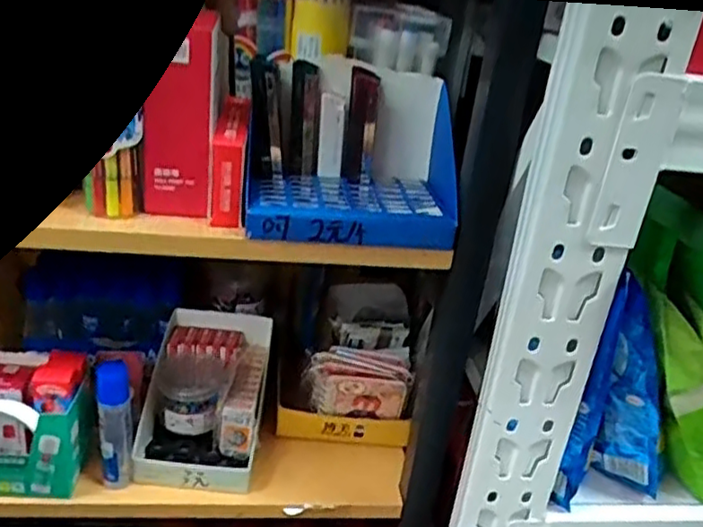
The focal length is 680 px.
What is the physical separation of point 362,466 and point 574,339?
28.9 cm

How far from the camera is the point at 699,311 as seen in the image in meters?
0.535

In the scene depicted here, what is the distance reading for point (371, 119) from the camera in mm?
546

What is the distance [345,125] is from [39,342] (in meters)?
0.415

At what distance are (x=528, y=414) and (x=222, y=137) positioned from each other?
313 millimetres

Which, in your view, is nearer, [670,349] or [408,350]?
[670,349]

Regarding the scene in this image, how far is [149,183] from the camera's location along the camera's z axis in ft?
1.688

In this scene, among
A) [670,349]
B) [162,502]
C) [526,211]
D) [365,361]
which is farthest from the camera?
[365,361]

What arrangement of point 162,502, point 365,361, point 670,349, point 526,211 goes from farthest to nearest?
point 365,361
point 162,502
point 670,349
point 526,211

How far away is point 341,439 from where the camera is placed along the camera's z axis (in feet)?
2.305

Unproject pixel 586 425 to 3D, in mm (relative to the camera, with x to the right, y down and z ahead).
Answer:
(189, 130, 544)

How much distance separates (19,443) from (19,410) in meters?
0.053

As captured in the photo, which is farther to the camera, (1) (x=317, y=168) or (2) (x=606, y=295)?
(1) (x=317, y=168)

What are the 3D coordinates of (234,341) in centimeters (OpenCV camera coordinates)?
(-12.4, 8.2, 71.5)

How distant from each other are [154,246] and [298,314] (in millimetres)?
309

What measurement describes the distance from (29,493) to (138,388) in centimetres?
12.7

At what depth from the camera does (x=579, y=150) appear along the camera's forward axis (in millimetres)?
429

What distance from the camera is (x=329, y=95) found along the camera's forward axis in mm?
556

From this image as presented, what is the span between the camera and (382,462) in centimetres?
69.3

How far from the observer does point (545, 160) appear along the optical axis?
442 millimetres

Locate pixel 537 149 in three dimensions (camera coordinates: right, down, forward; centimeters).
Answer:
(12.4, -7.6, 45.2)

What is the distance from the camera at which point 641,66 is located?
0.412 m
